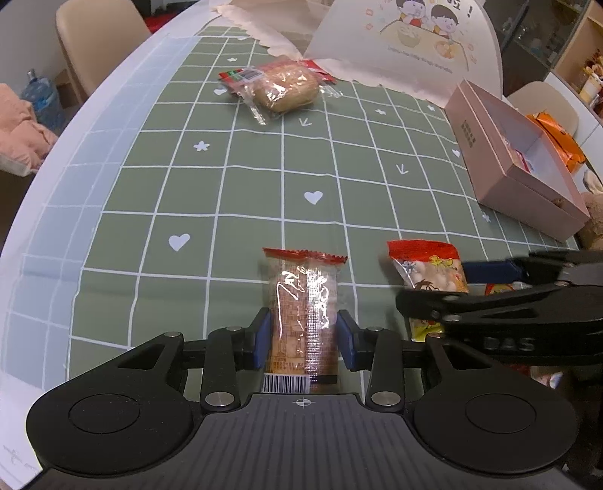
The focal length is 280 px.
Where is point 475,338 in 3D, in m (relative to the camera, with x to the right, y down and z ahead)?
(0.072, 0.037, 0.098)

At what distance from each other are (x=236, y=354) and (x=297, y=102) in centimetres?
25.2

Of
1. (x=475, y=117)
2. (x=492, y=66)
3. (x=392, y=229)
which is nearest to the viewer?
(x=392, y=229)

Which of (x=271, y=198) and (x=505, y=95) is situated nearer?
(x=271, y=198)

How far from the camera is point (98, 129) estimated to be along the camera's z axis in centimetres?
22.2

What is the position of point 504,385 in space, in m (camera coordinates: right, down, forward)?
(0.055, 0.037, 0.056)

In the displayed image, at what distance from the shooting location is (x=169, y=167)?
0.21 meters

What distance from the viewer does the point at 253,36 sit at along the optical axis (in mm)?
380

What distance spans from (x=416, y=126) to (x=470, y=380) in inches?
13.03

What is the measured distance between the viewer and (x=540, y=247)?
0.867 feet

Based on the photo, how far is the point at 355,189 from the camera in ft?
0.77

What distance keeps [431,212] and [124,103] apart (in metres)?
0.35

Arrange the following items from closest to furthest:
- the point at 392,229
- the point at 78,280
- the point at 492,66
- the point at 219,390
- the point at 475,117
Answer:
the point at 219,390, the point at 78,280, the point at 392,229, the point at 475,117, the point at 492,66

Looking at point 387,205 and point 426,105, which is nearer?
point 387,205

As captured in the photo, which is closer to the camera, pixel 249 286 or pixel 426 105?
pixel 249 286

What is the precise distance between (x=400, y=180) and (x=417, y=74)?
24.6cm

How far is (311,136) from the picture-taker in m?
0.26

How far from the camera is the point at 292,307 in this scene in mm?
149

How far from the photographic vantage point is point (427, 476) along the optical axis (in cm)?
3.6

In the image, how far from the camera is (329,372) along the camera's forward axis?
0.444 ft

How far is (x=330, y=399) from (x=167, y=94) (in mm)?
335

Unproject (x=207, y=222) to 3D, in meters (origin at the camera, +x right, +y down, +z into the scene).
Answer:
(-0.067, -0.019, 0.193)

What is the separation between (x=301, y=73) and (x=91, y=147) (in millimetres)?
234
